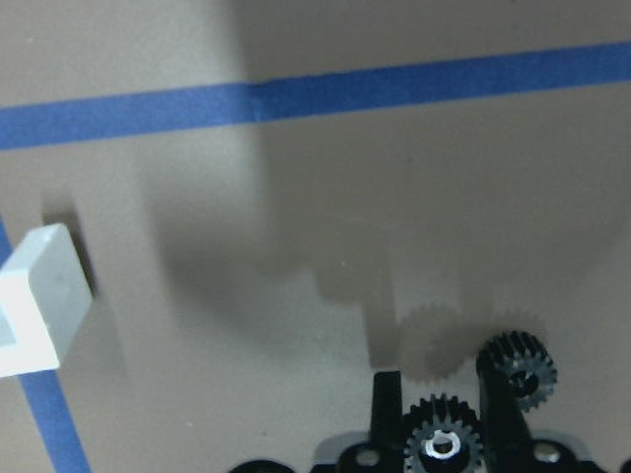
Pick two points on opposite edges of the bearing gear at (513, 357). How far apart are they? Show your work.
Physical span ~ 2.2 cm
Edge pixels: (494, 337), (549, 395)
Span in pixels = sqrt((549 - 494)**2 + (395 - 337)**2) = 80 px
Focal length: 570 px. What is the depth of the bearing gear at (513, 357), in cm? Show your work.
Distance = focal length * physical span / span in pixels = 570 * 2.2 / 80 = 15.7 cm
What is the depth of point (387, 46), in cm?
13.8
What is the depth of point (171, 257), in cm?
14.9
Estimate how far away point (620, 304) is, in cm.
17.1
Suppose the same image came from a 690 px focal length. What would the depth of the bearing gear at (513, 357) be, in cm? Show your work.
Distance = focal length * physical span / span in pixels = 690 * 2.2 / 80 = 19.0 cm
